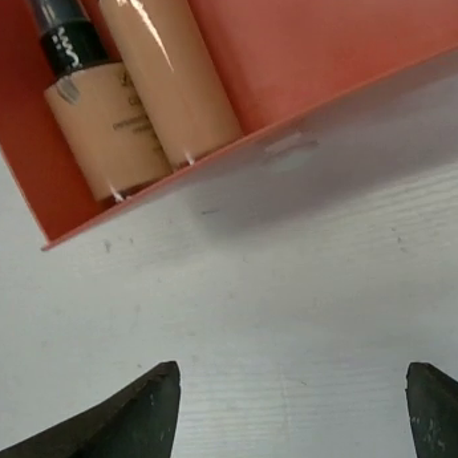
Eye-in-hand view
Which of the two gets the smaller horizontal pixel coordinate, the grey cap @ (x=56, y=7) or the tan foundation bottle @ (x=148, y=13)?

The grey cap.

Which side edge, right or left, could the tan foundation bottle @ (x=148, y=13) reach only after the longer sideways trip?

Right.

